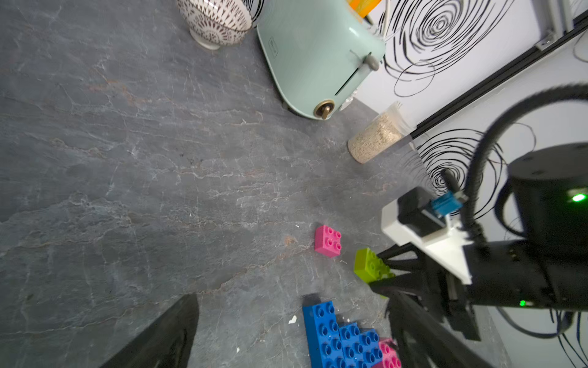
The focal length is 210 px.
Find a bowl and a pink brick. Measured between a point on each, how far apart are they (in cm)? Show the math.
Bowl: at (205, 18), depth: about 27.3 cm
Pink brick: at (327, 238), depth: about 28.1 cm
Gap in the image plane: about 32.1 cm
Depth gap = 28.1 - 27.3 = 0.8 cm
Total distance = sqrt(gap in the image plane^2 + depth gap^2) = sqrt(32.1^2 + 0.8^2) = 32.1 cm
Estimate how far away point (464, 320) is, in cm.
18.8
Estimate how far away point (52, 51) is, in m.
0.20
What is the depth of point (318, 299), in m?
0.26
